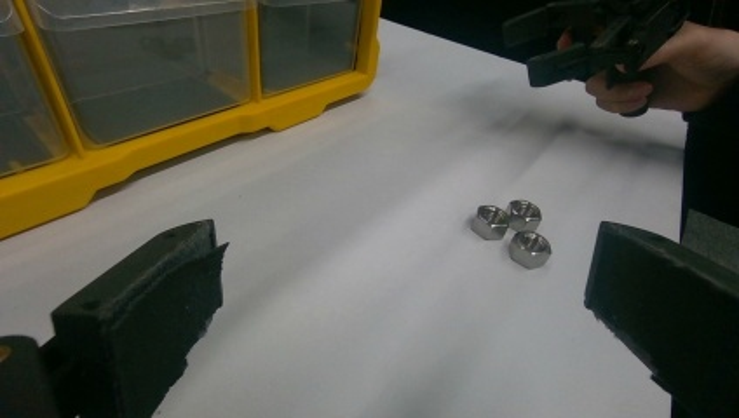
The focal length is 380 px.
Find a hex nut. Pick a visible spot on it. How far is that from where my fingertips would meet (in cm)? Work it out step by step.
Where the fingertips would meet: at (401, 234), depth ≈ 11.4 cm
Hex nut: at (525, 213), depth ≈ 24.9 cm
Ahead = object depth - fingertip depth = 24.9 - 11.4 = 13.5 cm
Right of the fingertips ≈ 9.3 cm
Down from the fingertips ≈ -0.5 cm
Straight-line distance = √(ahead² + right² + down²) = √(13.5² + 9.3² + (-0.5)²) = 16.4 cm
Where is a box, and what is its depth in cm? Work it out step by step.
Pixel: (150, 65)
Edges: (56, 73), (248, 73)
Span in pixels = 248 - 56 = 192 px
True span ≈ 11.1 cm
Depth = focal length × true span / span in pixels = 380 × 11.1 / 192 = 22.0 cm
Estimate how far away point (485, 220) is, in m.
0.24
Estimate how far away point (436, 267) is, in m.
0.22
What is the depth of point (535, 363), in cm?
18.2
